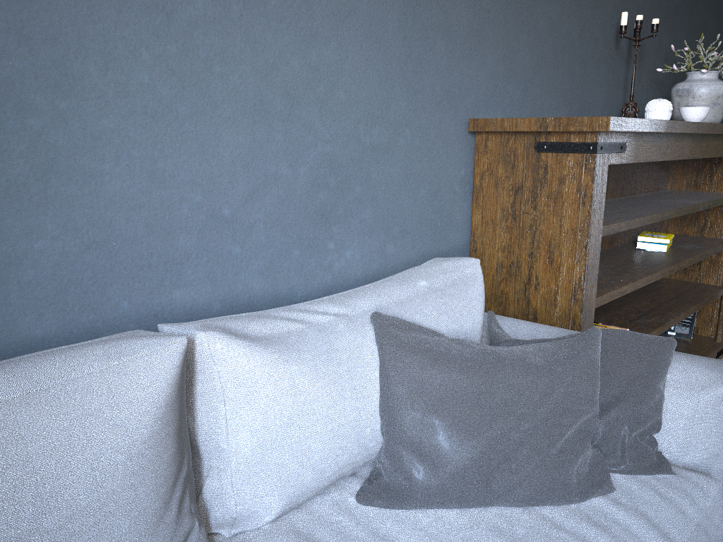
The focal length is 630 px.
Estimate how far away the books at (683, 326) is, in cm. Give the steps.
Edge pixels: (663, 334), (696, 313)
Actual size ≈ 21.1 cm
Apparent size = √((696 − 663)² + (334 − 313)²) = 39 px
Depth = focal length × actual size ÷ apparent size = 630 × 21.1 ÷ 39 = 340.8 cm
